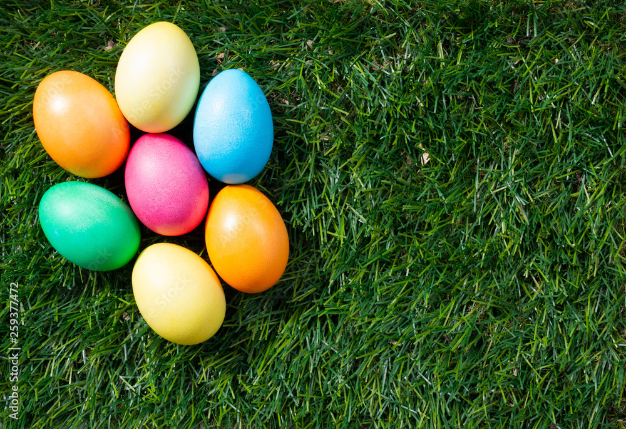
Operator: What's the z-distance of the orange egg located at (246,238) from the camera (centimeters)? Answer in JSON.
Robot: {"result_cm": 27.8}
Operator: From the camera, how far is the yellow egg located at (158,78) (centimeters)? Answer in JSON.
Robot: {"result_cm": 27.1}
Operator: Estimate how far from the lens the easter egg located at (233,127) is. Answer in centimeters. Answer in JSON.
Robot: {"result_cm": 27.4}
Operator: distance the pink egg located at (166,185) and the yellow egg located at (158,78)
Answer in centimeters. Answer in JSON.
Robot: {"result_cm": 5.2}
Operator: Please tell me the depth of the pink egg located at (166,185) as seen from the camera. Answer in centimeters. Answer in JSON.
Robot: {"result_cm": 27.8}
Operator: Compute the depth of the green egg located at (89,225) in camera coordinates. Answer in centimeters. Answer in JSON.
Robot: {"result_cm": 27.8}
Operator: How far is the point at (507,91) from me, looking through this camera (centimeters)? Answer in JSON.
Robot: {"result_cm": 30.9}
Operator: How far off is the point at (277,179) from whoever took this picture (centimeters)? Answer in JSON.
Robot: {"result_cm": 31.3}
